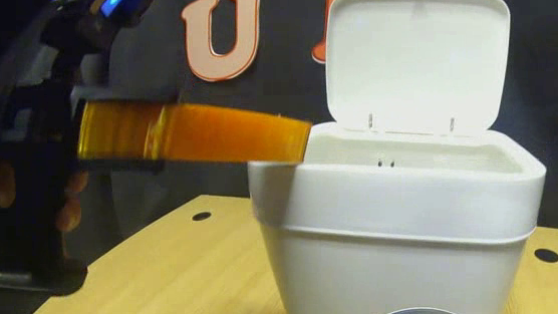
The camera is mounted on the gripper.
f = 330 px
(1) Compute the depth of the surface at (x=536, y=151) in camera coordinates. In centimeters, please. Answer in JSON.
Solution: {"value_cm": 37.8}
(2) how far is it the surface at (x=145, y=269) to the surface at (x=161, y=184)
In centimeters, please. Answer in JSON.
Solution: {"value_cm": 22.3}
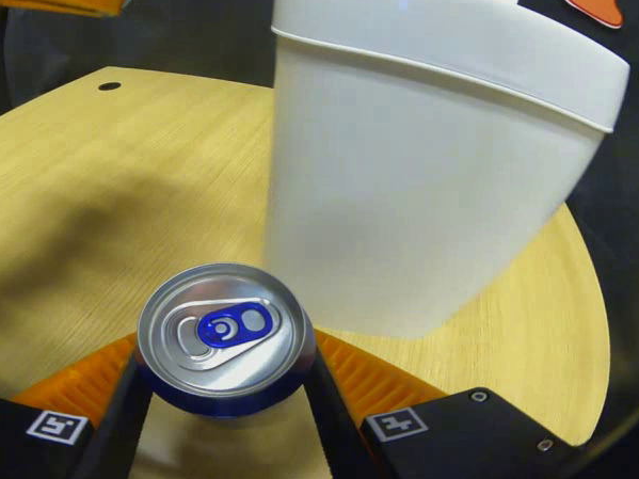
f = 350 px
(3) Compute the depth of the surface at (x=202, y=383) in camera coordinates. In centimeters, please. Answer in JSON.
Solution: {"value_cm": 10.8}
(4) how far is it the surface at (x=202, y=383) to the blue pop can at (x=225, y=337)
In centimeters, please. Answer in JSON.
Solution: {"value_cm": 2.2}
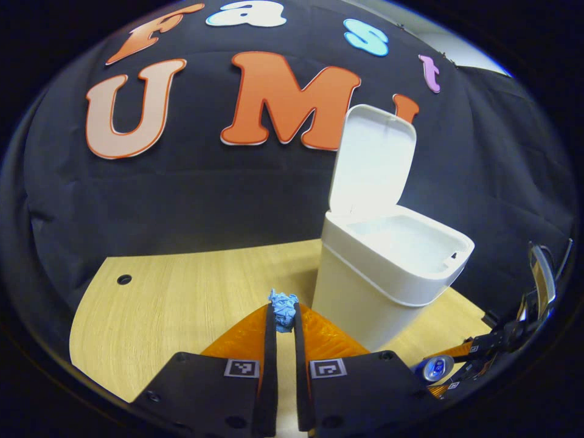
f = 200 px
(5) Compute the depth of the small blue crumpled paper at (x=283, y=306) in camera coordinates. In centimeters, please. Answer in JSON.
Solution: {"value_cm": 12.2}
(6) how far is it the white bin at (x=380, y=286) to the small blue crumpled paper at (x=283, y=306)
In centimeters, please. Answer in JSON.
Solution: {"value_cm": 12.0}
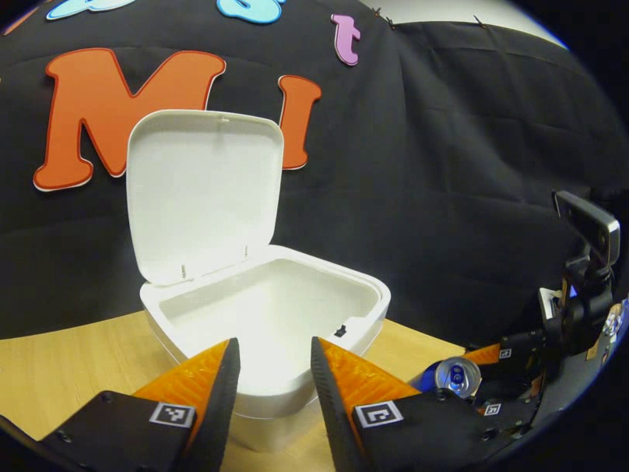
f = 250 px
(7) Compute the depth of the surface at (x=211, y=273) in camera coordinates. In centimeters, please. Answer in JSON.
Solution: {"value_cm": 26.6}
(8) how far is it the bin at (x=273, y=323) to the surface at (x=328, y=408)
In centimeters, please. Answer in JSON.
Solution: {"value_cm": 28.2}
